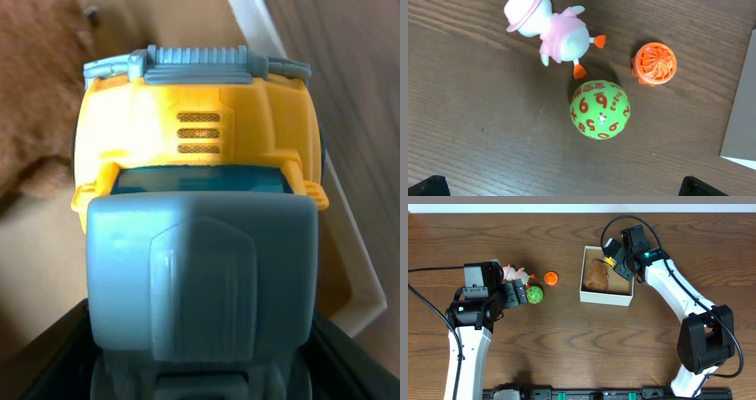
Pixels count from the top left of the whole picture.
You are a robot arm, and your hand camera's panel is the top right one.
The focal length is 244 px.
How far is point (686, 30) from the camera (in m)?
0.333
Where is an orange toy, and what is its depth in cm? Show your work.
Pixel: (654, 63)
Opposite edges: (632, 64), (676, 64)
Size in the image = 676 - 632 = 44 px
True size ≈ 5.4 cm
Distance = focal length × true size / size in the image = 244 × 5.4 / 44 = 29.9 cm
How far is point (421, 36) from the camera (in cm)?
30.4
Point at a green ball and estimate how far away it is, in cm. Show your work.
Pixel: (600, 109)
Opposite edges: (588, 137), (610, 81)
Size in the image = √((610 - 588)² + (137 - 81)²) = 60 px
True size ≈ 6.4 cm
Distance = focal length × true size / size in the image = 244 × 6.4 / 60 = 26.0 cm
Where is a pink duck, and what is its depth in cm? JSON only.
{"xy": [554, 28], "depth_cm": 27.8}
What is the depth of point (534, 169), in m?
0.294
